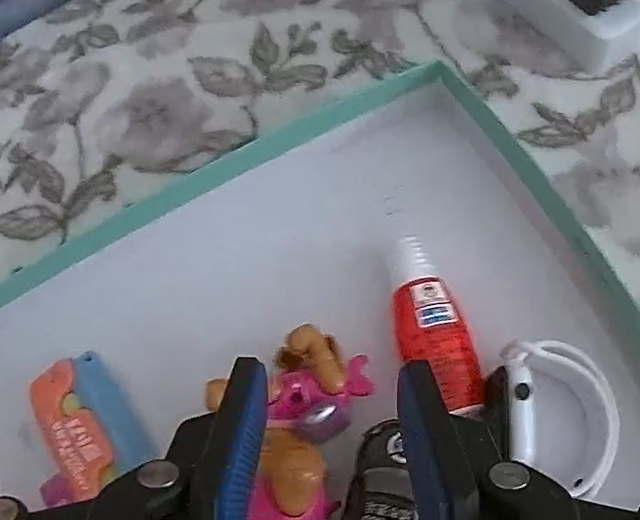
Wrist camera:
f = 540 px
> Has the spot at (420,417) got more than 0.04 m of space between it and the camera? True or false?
true
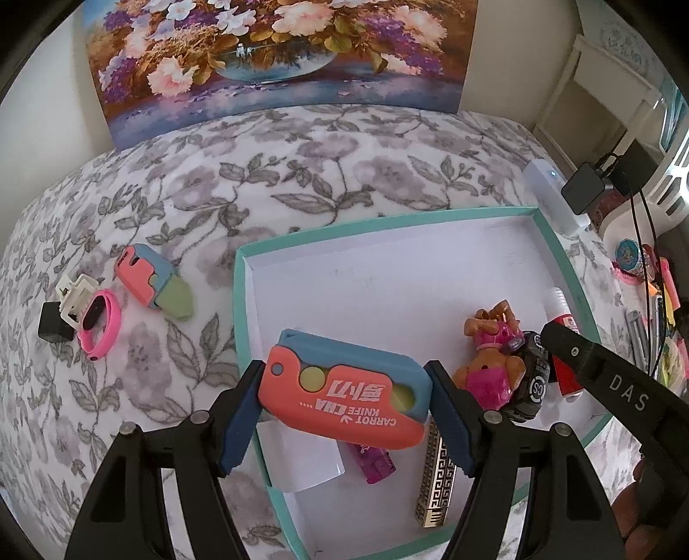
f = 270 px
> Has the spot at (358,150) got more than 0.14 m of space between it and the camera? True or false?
true
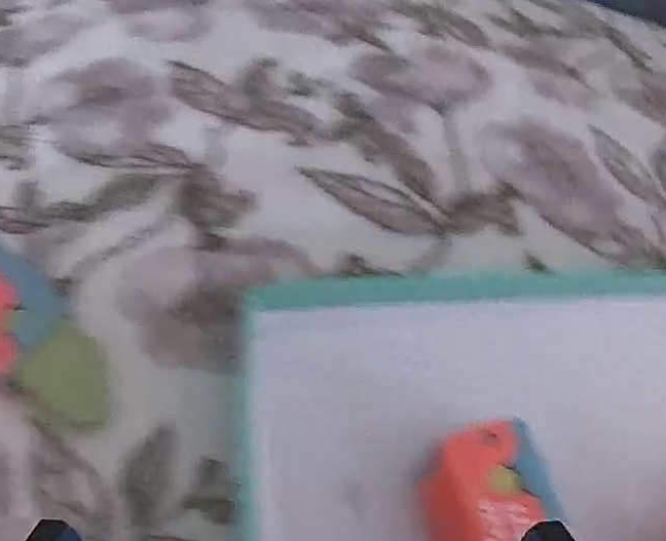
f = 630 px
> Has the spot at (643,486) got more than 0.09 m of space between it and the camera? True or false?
true
